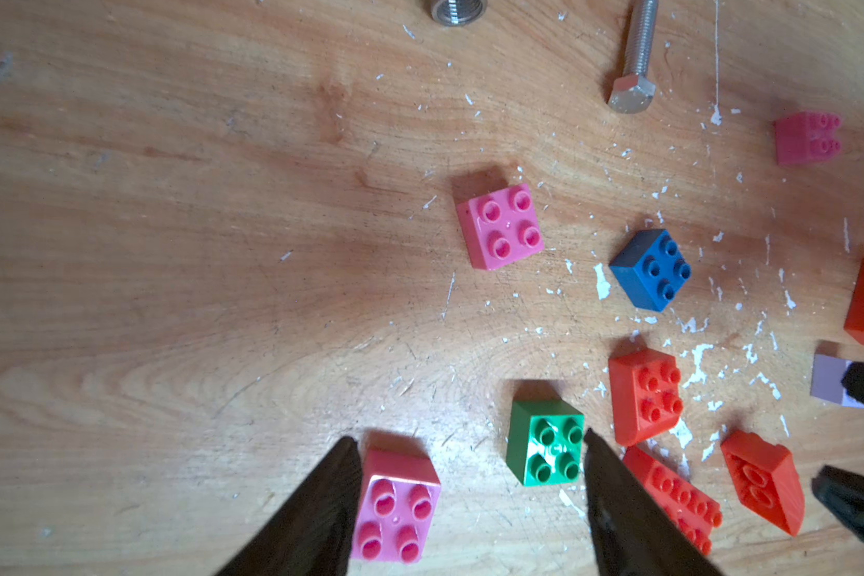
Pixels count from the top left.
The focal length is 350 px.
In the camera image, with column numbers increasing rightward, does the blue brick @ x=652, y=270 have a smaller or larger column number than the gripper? larger
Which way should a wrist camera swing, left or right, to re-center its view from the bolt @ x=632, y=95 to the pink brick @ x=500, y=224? left
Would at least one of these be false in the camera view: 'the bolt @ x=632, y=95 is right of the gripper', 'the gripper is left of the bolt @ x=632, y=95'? no
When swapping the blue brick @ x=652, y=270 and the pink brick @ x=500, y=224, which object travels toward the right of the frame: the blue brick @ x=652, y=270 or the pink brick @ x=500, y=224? the pink brick
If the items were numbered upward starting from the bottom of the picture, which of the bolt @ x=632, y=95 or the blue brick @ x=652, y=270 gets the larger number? the bolt
